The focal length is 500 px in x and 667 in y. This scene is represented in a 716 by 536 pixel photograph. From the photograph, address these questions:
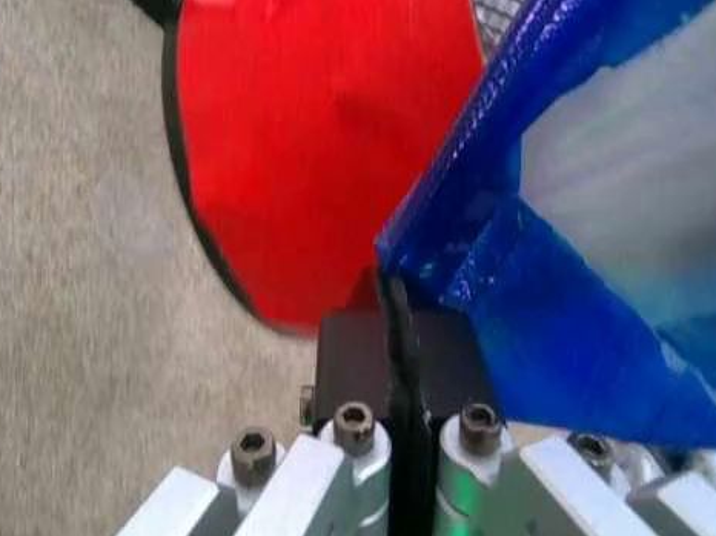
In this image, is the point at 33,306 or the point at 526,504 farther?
the point at 33,306

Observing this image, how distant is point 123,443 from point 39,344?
0.078m

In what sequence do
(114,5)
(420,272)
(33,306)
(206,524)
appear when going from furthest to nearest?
(114,5)
(33,306)
(420,272)
(206,524)

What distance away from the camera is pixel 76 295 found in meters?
0.362

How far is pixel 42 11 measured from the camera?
408 mm

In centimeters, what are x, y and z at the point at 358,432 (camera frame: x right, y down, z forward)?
(0.0, 2.2, 8.8)

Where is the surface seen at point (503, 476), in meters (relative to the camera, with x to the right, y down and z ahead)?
(0.024, 0.026, 0.081)

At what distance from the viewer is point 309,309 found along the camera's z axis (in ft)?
0.710

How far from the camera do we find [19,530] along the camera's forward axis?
0.963 feet

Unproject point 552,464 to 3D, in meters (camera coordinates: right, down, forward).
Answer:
(0.029, 0.022, 0.075)

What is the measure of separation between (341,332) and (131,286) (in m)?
0.334

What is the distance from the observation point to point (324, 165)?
0.610 feet

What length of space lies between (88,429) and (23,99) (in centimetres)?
19.7

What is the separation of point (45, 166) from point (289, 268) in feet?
0.883

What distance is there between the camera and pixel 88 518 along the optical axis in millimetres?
325

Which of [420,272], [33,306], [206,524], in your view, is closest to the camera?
[206,524]

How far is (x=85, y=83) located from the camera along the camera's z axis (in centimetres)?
41.9

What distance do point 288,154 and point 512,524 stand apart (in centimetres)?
13.9

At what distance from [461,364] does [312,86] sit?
0.104 m

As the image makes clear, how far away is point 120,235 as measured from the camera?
0.403 meters

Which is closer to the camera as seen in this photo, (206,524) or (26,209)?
(206,524)

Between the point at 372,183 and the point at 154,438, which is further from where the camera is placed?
the point at 154,438

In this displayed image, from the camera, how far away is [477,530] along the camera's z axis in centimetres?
8.9
